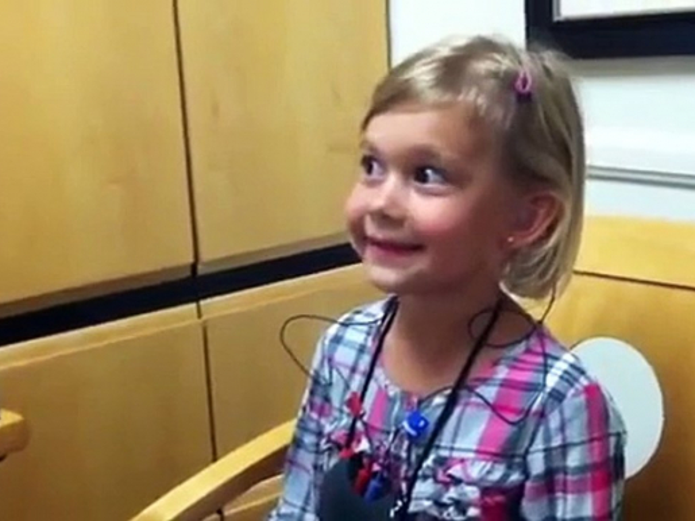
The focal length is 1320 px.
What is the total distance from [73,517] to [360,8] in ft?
2.78

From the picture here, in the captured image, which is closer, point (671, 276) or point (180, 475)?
point (671, 276)

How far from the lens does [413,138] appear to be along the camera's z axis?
1175 mm

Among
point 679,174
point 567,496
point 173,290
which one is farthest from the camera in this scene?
point 173,290

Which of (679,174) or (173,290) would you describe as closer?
(679,174)

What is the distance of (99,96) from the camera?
1.70 m

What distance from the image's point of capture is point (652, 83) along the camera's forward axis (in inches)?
62.0

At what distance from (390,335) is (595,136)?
0.49 meters

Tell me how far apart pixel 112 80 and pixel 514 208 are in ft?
2.35

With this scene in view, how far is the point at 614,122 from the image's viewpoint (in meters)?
1.63

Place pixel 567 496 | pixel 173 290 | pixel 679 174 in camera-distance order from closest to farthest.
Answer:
pixel 567 496
pixel 679 174
pixel 173 290

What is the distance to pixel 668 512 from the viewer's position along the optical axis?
1290mm

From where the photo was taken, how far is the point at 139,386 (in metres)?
1.79

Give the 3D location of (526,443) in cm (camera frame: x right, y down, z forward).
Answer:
(16, 16, 116)

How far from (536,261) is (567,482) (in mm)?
207

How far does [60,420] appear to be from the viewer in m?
1.72

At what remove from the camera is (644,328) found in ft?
4.36

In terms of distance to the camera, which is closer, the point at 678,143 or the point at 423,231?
the point at 423,231

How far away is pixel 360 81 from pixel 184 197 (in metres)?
0.36

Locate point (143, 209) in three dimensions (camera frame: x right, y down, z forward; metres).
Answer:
(-0.27, -0.07, 1.76)

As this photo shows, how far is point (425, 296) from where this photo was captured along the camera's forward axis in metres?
1.22

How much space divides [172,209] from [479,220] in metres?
0.72

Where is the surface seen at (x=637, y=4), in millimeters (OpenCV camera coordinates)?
(346, -305, 1565)
